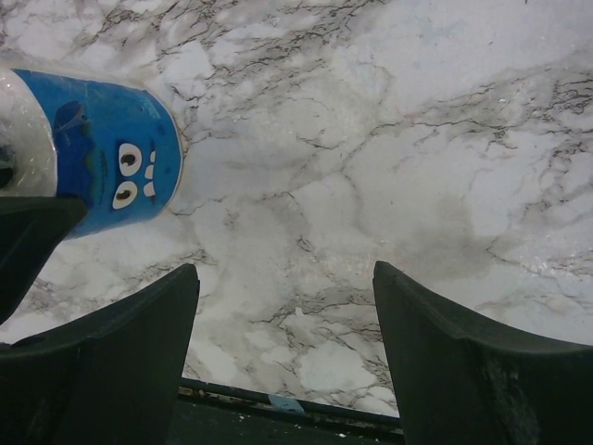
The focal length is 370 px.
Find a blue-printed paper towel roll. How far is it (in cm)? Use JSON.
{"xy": [97, 141], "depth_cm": 21.4}
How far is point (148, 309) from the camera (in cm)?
10.0
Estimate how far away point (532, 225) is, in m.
0.203
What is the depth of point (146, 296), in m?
0.107
